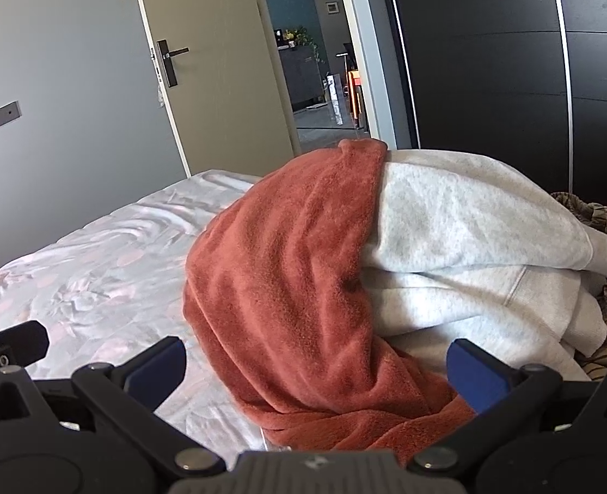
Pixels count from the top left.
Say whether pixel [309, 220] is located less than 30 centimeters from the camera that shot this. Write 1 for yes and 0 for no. 0
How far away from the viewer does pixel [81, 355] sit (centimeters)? roughly 60.3 centimeters
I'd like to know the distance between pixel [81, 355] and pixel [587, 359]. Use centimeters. roughly 71.0 centimeters
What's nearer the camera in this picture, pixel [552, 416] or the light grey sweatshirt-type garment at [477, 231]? pixel [552, 416]
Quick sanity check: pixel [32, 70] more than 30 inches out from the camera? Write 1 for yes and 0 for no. 1
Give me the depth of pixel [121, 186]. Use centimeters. roughly 200.1 centimeters
